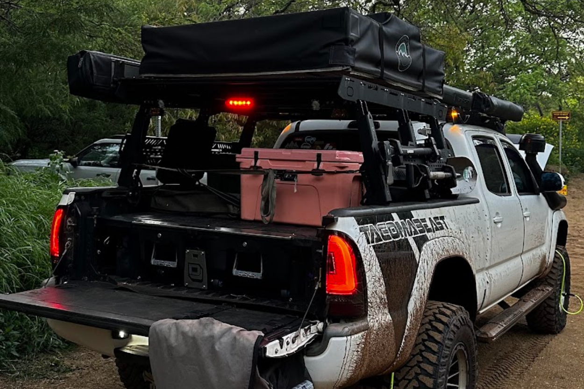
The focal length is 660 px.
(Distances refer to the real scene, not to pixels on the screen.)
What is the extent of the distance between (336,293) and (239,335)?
1.82 ft

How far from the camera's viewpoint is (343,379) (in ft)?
10.3

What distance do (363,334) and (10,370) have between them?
3.25m

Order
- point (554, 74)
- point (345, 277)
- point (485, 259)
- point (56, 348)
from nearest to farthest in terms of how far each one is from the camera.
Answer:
point (345, 277)
point (485, 259)
point (56, 348)
point (554, 74)

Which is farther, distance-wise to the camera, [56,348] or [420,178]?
[56,348]

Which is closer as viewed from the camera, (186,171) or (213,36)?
(213,36)

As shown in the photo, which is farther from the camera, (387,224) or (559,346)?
(559,346)

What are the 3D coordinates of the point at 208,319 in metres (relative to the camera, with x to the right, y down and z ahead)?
(-0.38, 0.57, 3.02)

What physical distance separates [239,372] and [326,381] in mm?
503

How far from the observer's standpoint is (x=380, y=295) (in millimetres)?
3295

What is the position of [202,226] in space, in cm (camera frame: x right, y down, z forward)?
(-53, 19, 388)

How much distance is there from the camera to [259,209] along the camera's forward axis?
4.24 meters

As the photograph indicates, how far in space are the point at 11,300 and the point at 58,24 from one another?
4.63m

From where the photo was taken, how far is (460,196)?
4.62 meters

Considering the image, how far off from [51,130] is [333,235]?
14.2 m

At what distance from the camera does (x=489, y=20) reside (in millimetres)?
16391

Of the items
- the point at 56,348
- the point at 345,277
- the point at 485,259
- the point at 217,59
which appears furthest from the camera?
the point at 56,348

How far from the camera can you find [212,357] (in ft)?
9.39

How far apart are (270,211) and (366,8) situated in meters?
8.79

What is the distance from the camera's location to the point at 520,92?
74.5 ft

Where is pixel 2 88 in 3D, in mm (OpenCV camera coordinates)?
(-3276, -1204, 7496)

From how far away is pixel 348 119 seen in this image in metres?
4.51

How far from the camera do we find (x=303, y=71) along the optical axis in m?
3.56
